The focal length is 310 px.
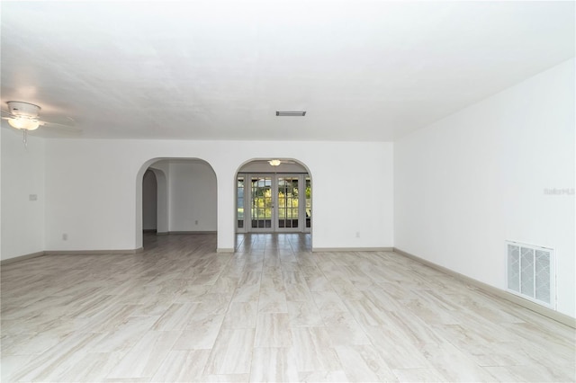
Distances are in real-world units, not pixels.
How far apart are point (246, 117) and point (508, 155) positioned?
11.6 ft

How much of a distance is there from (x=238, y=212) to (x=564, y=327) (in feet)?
30.6

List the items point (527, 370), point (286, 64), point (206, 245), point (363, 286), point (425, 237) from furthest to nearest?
point (206, 245), point (425, 237), point (363, 286), point (286, 64), point (527, 370)

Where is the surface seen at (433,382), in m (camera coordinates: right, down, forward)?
(0.94, 1.24, 2.01)

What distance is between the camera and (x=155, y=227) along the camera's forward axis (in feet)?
37.7

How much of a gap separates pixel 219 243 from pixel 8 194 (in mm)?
3985

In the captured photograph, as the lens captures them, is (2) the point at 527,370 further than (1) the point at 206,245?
No

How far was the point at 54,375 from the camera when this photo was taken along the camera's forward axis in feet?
6.95

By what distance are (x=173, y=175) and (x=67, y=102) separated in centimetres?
662

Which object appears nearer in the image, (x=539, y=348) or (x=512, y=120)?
(x=539, y=348)

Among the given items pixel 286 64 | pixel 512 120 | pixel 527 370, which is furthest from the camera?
pixel 512 120

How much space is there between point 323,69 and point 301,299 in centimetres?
257

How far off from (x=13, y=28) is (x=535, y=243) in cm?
503

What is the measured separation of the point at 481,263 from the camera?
4098 mm

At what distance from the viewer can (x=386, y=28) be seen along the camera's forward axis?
227 cm

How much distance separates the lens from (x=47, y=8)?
2029 mm

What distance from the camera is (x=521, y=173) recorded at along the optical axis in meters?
3.46

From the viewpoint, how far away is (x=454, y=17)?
2137 millimetres

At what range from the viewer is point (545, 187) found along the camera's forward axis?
3.15 m

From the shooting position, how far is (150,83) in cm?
337

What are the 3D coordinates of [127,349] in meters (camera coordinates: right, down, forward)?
(-1.28, 1.26, 2.47)

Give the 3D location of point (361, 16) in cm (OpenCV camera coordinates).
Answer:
(50, -120, 213)

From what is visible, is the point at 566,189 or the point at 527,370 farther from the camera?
the point at 566,189
